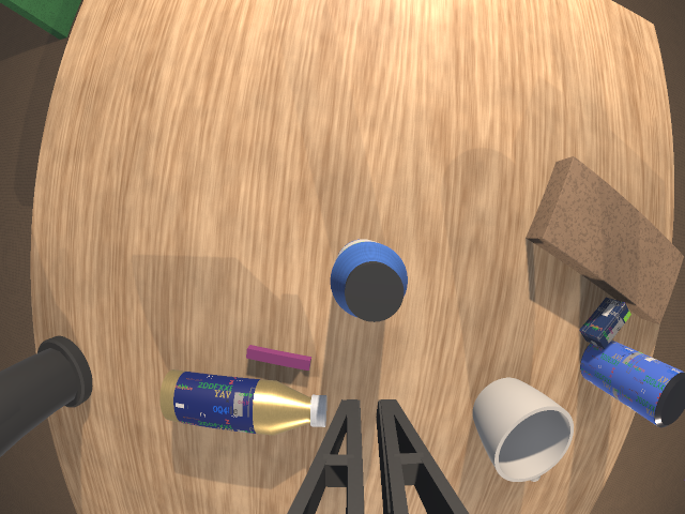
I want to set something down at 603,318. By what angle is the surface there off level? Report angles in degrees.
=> 90
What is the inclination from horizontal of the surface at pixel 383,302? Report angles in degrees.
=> 0
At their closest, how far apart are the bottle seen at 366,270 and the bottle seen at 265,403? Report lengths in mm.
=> 96
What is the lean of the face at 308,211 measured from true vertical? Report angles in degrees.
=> 90
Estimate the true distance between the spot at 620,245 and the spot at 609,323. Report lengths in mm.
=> 80
